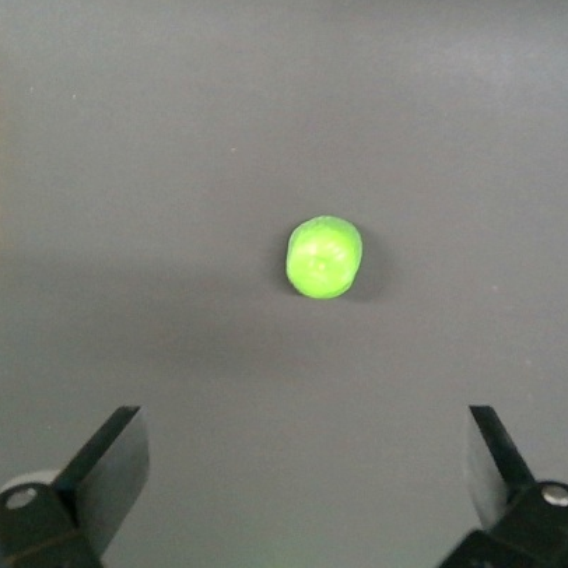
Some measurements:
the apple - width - 6.9 cm.
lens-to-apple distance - 48.0 cm.
